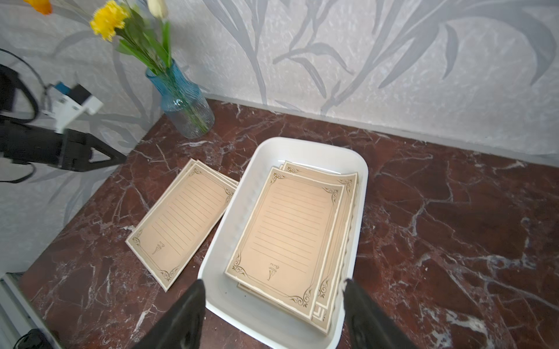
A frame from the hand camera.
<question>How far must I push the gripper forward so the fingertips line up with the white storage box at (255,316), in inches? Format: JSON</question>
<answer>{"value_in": 5.7}</answer>
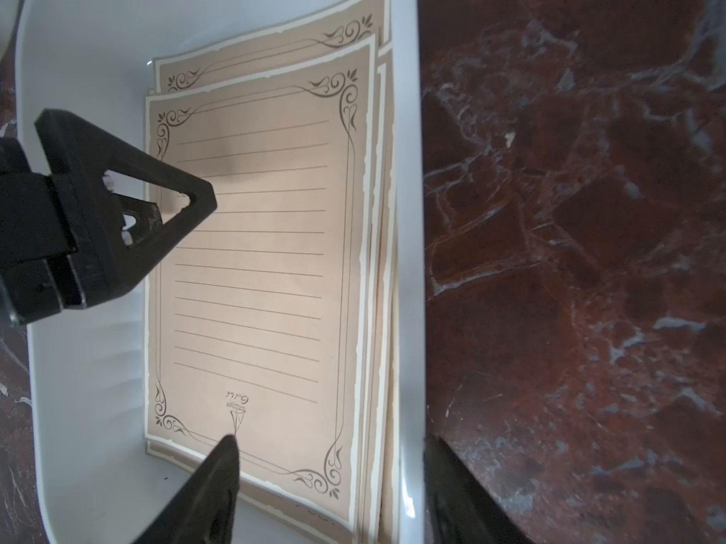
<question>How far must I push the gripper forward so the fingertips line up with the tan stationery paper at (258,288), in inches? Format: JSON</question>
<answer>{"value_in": 4.5}</answer>
